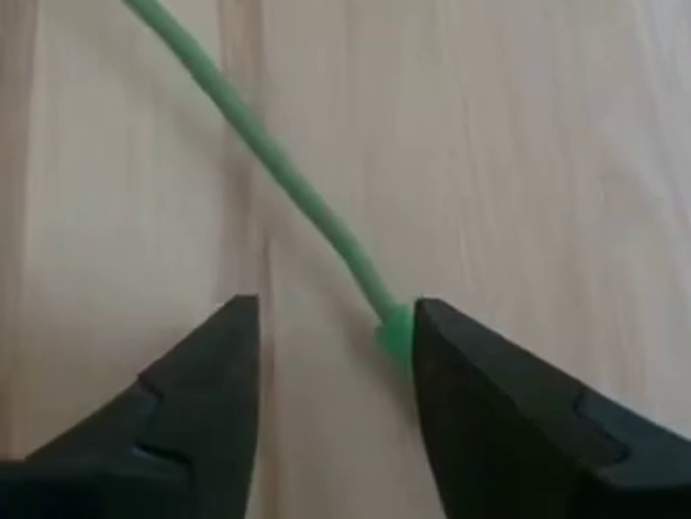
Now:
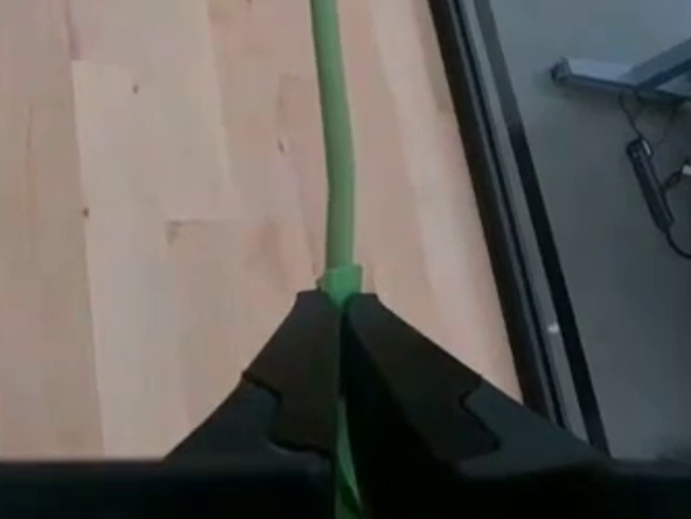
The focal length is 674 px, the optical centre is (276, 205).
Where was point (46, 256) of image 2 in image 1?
out of view
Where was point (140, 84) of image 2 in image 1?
out of view
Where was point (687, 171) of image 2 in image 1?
out of view
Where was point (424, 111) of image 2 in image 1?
out of view
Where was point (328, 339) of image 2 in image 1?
on the gripper
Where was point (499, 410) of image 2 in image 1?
on the gripper
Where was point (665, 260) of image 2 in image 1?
out of view
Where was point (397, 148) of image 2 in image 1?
out of view
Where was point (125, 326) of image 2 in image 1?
out of view
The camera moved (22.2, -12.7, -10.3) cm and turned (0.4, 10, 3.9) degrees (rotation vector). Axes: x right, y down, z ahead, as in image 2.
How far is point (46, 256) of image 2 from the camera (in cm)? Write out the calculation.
Match in image 1: out of view, so can't triangulate
Estimated depth ≈ 34.9 cm
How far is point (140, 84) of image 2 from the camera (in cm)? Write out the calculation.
Match in image 1: out of view, so can't triangulate
Estimated depth ≈ 40.5 cm
